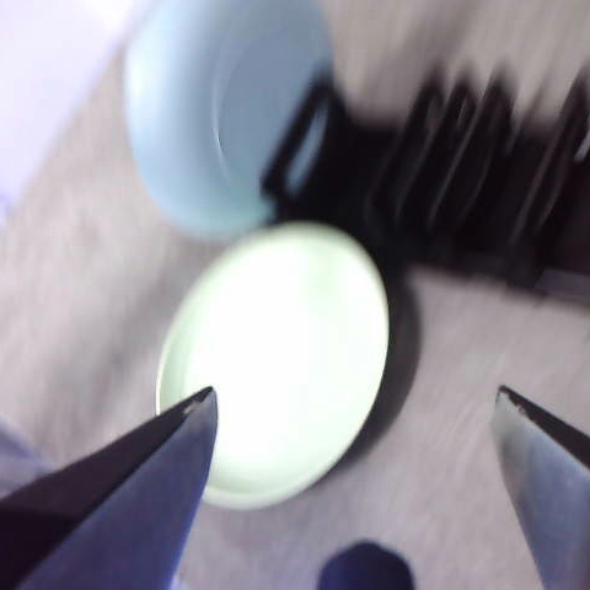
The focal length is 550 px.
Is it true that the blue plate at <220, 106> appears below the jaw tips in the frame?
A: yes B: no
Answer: B: no
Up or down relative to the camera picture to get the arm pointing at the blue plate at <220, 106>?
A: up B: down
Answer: A: up
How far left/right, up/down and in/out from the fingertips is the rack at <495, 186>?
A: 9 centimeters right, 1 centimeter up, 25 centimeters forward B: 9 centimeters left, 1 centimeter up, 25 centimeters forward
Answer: A: 9 centimeters right, 1 centimeter up, 25 centimeters forward
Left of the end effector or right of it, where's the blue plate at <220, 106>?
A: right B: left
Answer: B: left
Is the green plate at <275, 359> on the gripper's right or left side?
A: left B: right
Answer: A: left
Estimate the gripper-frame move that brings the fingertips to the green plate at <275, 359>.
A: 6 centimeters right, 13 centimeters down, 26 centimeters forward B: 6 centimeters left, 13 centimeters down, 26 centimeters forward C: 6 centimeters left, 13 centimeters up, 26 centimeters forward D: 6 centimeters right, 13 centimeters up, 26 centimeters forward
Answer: B: 6 centimeters left, 13 centimeters down, 26 centimeters forward
